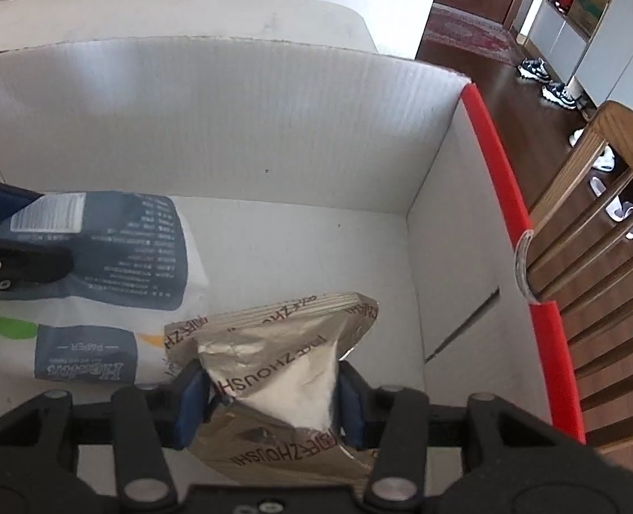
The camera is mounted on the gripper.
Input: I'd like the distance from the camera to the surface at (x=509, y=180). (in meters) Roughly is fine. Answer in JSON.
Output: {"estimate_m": 0.15}
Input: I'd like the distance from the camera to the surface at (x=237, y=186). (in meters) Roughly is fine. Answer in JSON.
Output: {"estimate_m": 0.25}
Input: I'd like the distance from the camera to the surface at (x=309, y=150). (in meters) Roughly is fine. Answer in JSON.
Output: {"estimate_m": 0.23}
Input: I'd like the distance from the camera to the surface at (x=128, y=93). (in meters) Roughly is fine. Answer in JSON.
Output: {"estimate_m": 0.19}
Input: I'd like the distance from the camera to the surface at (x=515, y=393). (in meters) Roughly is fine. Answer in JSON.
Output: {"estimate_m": 0.13}
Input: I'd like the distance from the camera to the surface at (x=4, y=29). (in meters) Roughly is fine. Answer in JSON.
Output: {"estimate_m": 0.36}
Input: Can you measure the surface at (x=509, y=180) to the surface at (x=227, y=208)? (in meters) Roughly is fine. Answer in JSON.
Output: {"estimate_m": 0.17}
